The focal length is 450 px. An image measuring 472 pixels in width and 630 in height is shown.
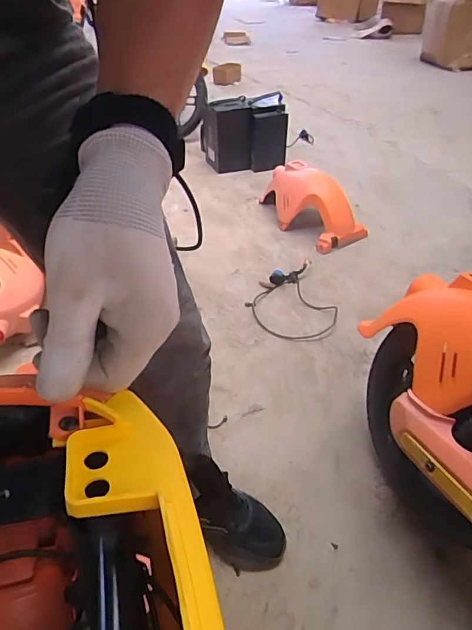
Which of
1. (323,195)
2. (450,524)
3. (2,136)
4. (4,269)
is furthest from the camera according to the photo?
(323,195)

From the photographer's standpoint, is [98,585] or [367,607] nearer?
[98,585]

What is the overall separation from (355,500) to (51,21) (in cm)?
81.7

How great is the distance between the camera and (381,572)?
2.380 ft

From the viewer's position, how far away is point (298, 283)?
1.290 meters

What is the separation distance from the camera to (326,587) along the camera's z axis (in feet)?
2.345

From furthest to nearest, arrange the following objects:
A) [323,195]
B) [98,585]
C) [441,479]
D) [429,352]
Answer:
[323,195] > [429,352] > [441,479] > [98,585]

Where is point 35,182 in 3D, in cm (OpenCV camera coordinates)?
(-17.1, -11.3, 38.5)

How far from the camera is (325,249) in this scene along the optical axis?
1.434 meters

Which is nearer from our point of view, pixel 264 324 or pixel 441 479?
pixel 441 479

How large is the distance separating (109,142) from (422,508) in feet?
2.557

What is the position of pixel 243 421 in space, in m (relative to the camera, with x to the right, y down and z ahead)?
(0.016, 0.225, 0.957)

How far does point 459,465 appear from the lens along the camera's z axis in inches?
23.21

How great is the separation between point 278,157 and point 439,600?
5.448ft

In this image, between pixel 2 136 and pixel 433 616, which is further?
pixel 433 616

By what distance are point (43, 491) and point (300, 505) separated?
25.07 inches

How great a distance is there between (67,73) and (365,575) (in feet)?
2.584

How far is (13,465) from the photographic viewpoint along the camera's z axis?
27.8 cm

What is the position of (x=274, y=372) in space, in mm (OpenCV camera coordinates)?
(90, 135, 1065)

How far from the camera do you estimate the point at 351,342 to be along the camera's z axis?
110.9 cm

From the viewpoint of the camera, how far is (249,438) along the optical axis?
92.7cm

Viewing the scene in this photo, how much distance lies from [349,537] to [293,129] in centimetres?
205.7

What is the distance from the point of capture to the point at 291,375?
106.5cm
